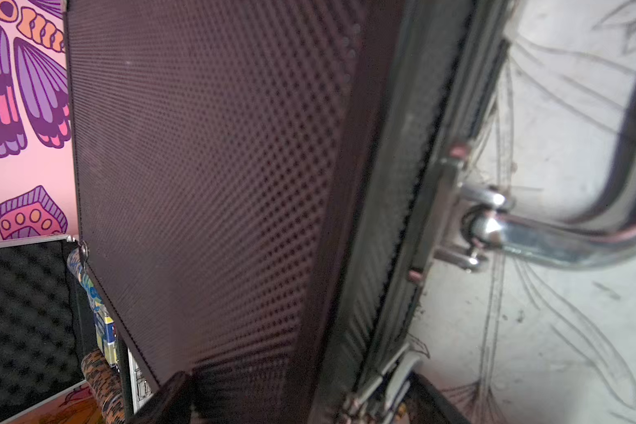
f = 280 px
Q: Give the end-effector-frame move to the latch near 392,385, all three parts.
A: Go 0.026 m to the right, 0.015 m up and 0.010 m back.
